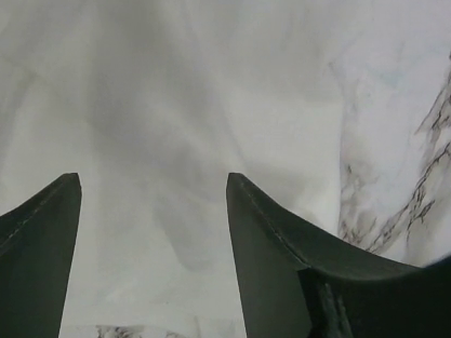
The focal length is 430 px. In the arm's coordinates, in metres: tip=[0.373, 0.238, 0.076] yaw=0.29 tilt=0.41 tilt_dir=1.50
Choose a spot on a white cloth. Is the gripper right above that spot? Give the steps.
White cloth: pixel (129, 27)
Spot straight below the gripper: (137, 112)
Gap right in the picture ~ -0.002 m
Gap up in the picture ~ 0.040 m
Picture right, in the arm's axes = (cos(yaw), sin(yaw)) = (cos(0.29), sin(0.29)) = (0.958, 0.286)
Picture up, in the arm's axes = (-sin(yaw), cos(yaw)) = (-0.286, 0.958)
Move = gap right * picture right + gap up * picture up = -0.002 * (0.958, 0.286) + 0.040 * (-0.286, 0.958) = (-0.013, 0.038) m
Goal = tip + move = (0.373, 0.238) + (-0.013, 0.038) = (0.360, 0.276) m
Length of the move = sqrt((-0.013)**2 + 0.038**2) = 0.040 m
Lined up (within 0.02 m)? 0.040 >= 0.02, so no
